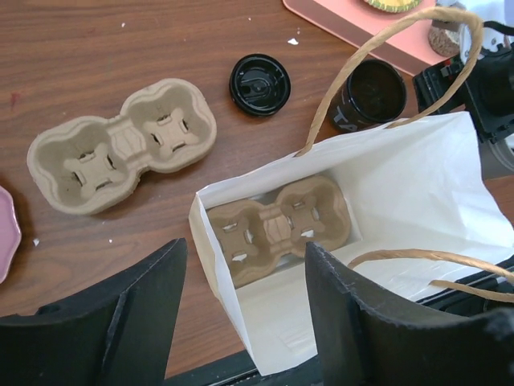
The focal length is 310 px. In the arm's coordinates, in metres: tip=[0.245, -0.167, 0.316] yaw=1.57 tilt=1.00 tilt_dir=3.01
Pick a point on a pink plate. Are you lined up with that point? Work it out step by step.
Pink plate: pixel (10, 229)
Going straight down, the gripper lands at: (208, 243)
Error right in the picture: about -0.238 m
Error up in the picture: about 0.015 m
Picture right, in the arm's axes = (cos(yaw), sin(yaw)) = (cos(1.57), sin(1.57)) = (0.001, 1.000)
Picture up, in the arm's axes = (-sin(yaw), cos(yaw)) = (-1.000, 0.001)
Move = error right * picture right + error up * picture up = -0.238 * (0.001, 1.000) + 0.015 * (-1.000, 0.001) = (-0.015, -0.238) m
New position = tip + move = (0.245, -0.167) + (-0.015, -0.238) = (0.230, -0.405) m
Length of the move = sqrt((-0.015)^2 + (-0.238)^2) = 0.238 m
Lined up (within 0.02 m)? 0.238 >= 0.02, so no
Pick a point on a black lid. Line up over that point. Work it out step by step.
Black lid: pixel (259, 80)
Going straight down, the gripper lands at: (208, 243)
Error right in the picture: about 0.066 m
Error up in the picture: about 0.241 m
Picture right, in the arm's axes = (cos(yaw), sin(yaw)) = (cos(1.57), sin(1.57)) = (0.001, 1.000)
Picture up, in the arm's axes = (-sin(yaw), cos(yaw)) = (-1.000, 0.001)
Move = error right * picture right + error up * picture up = 0.066 * (0.001, 1.000) + 0.241 * (-1.000, 0.001) = (-0.241, 0.066) m
New position = tip + move = (0.245, -0.167) + (-0.241, 0.066) = (0.004, -0.101) m
Length of the move = sqrt((-0.241)^2 + 0.066^2) = 0.250 m
Lined up before moving (within 0.02 m)? 0.250 >= 0.02, so no
